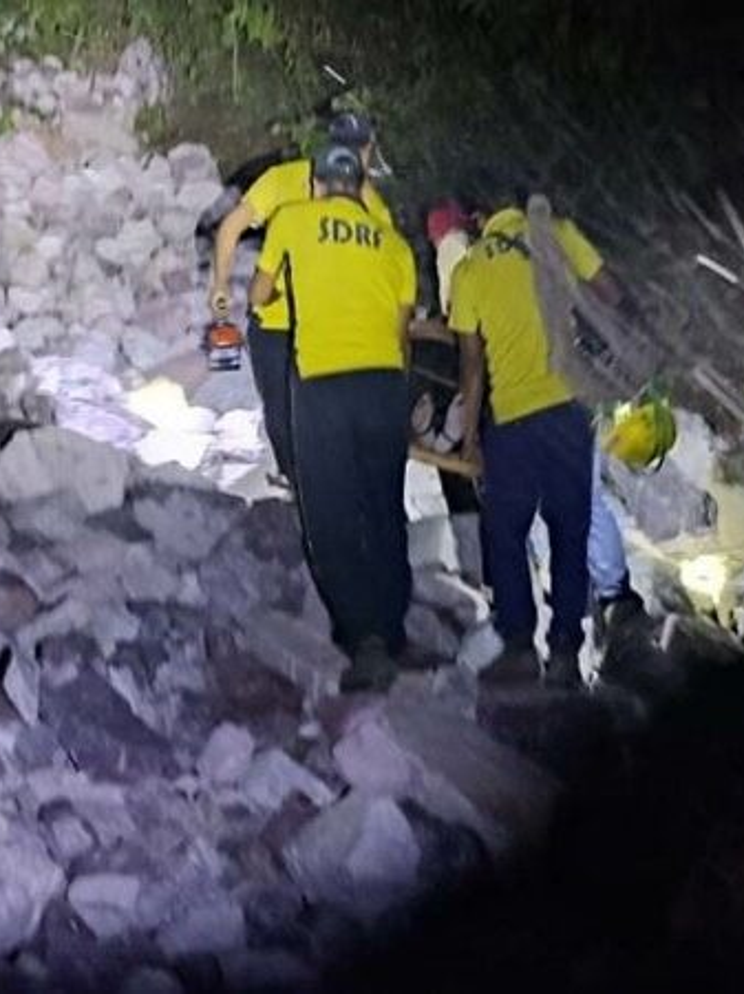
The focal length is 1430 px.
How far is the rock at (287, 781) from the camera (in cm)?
487.5
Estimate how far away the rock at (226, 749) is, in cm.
495.5
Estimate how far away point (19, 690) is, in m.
4.930
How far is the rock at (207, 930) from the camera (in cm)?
432.0
